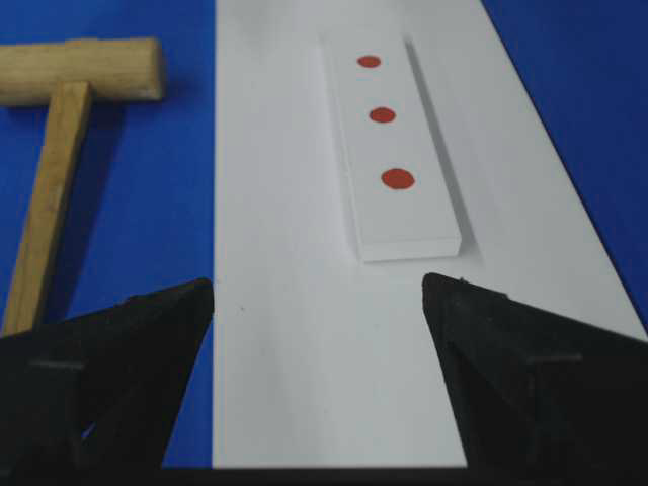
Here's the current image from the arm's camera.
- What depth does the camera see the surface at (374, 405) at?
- 31.0 cm
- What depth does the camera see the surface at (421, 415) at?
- 30.6 cm
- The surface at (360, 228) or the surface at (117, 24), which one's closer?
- the surface at (360, 228)
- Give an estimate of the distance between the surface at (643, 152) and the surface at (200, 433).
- 32.4 cm
